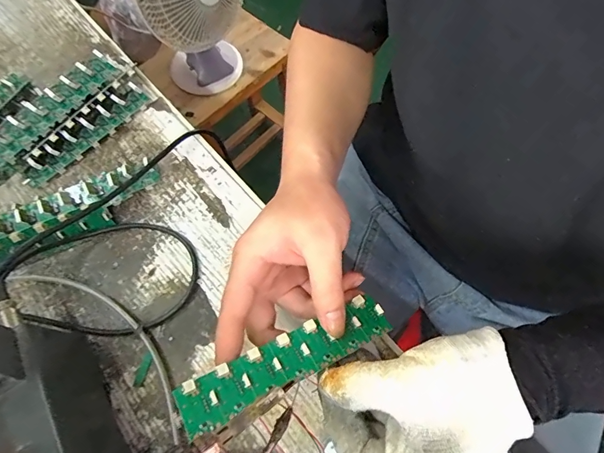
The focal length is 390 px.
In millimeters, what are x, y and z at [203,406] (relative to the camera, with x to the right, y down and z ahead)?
(-54, 100, 220)

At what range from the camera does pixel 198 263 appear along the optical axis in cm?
33.7

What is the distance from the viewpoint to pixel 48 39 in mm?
452

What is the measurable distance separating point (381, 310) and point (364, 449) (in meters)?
0.087

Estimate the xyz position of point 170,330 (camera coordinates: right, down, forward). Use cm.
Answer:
(-10.5, 8.4, 31.9)

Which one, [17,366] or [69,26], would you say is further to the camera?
[69,26]

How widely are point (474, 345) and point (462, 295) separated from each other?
219 millimetres

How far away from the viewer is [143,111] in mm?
404

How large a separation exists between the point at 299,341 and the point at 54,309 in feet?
0.722

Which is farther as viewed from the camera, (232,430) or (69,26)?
(69,26)

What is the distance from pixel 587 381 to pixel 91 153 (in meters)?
0.433

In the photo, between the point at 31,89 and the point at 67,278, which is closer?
the point at 67,278

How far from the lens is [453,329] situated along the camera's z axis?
0.461 meters

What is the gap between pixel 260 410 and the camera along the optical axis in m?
0.204

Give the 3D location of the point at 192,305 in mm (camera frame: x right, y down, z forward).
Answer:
(-89, 65, 325)

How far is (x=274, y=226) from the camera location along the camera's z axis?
251 millimetres

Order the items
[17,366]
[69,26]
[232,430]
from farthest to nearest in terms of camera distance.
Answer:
[69,26] → [17,366] → [232,430]

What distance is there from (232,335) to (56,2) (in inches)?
18.63

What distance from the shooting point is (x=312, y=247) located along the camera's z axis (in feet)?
0.801

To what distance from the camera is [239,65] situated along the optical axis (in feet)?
2.688

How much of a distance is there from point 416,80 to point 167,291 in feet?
0.901

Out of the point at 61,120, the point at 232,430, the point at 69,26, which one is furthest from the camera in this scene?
the point at 69,26

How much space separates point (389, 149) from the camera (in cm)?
47.2
